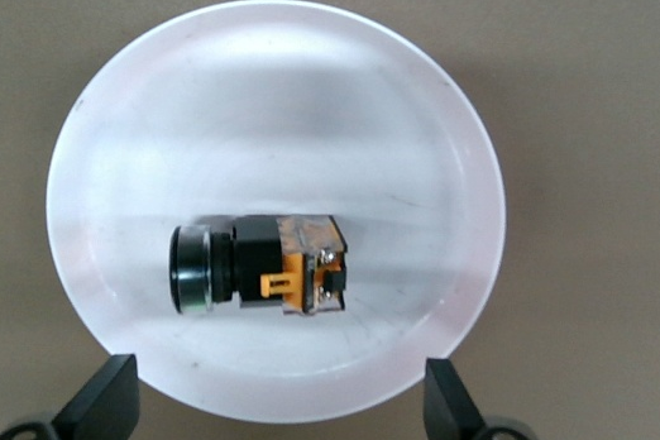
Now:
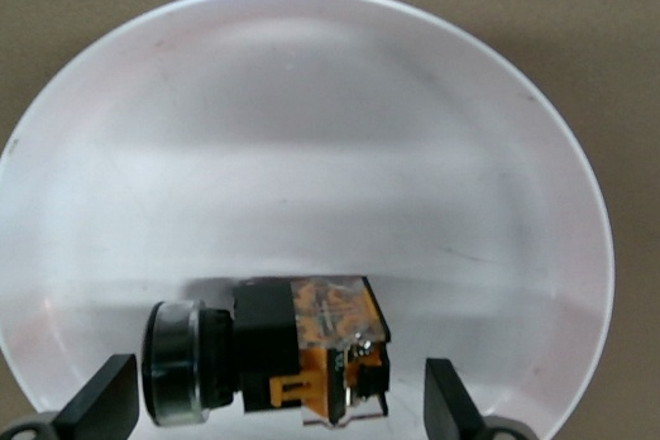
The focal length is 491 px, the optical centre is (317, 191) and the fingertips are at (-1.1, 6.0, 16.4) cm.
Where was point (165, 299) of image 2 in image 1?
[182, 224]
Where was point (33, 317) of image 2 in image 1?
[79, 243]
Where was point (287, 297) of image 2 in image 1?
[274, 225]
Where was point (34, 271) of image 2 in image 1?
[82, 206]
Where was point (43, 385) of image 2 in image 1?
[84, 296]
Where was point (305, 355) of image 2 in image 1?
[286, 260]
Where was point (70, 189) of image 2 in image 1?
[112, 143]
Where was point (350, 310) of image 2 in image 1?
[319, 233]
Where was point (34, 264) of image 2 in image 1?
[82, 201]
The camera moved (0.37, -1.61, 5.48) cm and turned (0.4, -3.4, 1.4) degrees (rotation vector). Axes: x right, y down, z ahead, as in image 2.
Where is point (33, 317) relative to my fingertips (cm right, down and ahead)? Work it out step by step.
In image 1: (79, 243)
Lens distortion: small
With the camera's turn undone = (79, 243) rotated by (-0.4, 3.4, -1.4) degrees = (115, 250)
Disparity in x = 115 - 33 = 82 px
Pixels from centre = 115 - 317 = -202 px
Depth = (focal length * move right - pixels from centre * move ahead) / disparity = (491 * 0.37 - (-202) * 5.48) / 82 = (181.67 - (-1106.96)) / 82 = 1288.63 / 82 = 15.7 cm
Right of the camera = (x - centre x) * depth / focal length = (33 - 317) * 15.7 / 491 = -9.1 cm
Down from the camera = (y - centre y) * depth / focal length = (317 - 191) * 15.7 / 491 = 4.0 cm
Offset = (right, down, depth) - fingertips = (-9.1, 4.0, 15.7) - (-1.1, 6.0, 16.4) = (-8.0, -2.0, -0.7) cm
Between the fingers? no
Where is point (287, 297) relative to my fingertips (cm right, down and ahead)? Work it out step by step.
In image 1: (274, 225)
Lens distortion: small
With the camera's turn undone = (274, 225) rotated by (-0.4, 3.4, -1.4) degrees = (304, 229)
Disparity in y = 229 - 297 = -68 px
Pixels from centre = 229 - 191 = 38 px
Depth = (focal length * move down - pixels from centre * move ahead) / disparity = (491 * (-1.61) - 38 * 5.48) / (-68) = (-790.51 - 208.24) / (-68) = -998.75 / (-68) = 14.7 cm
Right of the camera = (x - centre x) * depth / focal length = (287 - 317) * 14.7 / 491 = -0.9 cm
Down from the camera = (y - centre y) * depth / focal length = (297 - 191) * 14.7 / 491 = 3.2 cm
Offset = (right, down, depth) - fingertips = (-0.9, 3.2, 14.7) - (-1.1, 6.0, 16.4) = (0.2, -2.8, -1.7) cm
Between the fingers? no
